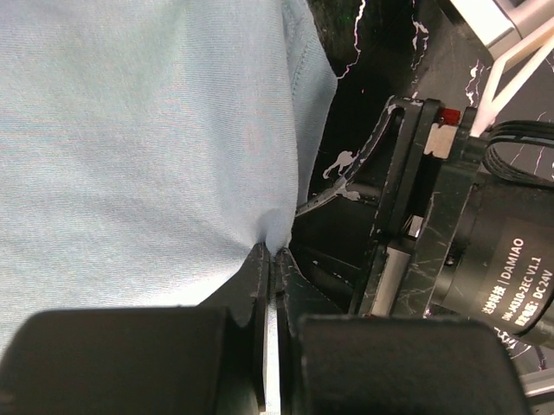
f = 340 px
Please report the distance between the lens and the surface at (85, 75).
a: 7 cm b: 23 cm c: 4 cm d: 12 cm
d
Determine whether the surface at (425, 47) is positioned farther from the camera than the surface at (122, 85).
a: Yes b: No
a
Is the surface at (348, 286) farther from the camera than the surface at (390, 206), or is it the other way around?
a: the surface at (390, 206) b: the surface at (348, 286)
b
Length of the straight line joining the surface at (85, 75) and the surface at (267, 54)?
a: 5 cm b: 3 cm c: 7 cm
c
What's the distance to the surface at (267, 54) from the camera position?
a: 31 cm b: 20 cm c: 14 cm
c
Camera distance of the surface at (248, 77)?
a: 9 cm b: 14 cm
b
Determine the distance from the surface at (122, 85) to the surface at (348, 286).
a: 12 cm b: 4 cm c: 6 cm d: 9 cm
a
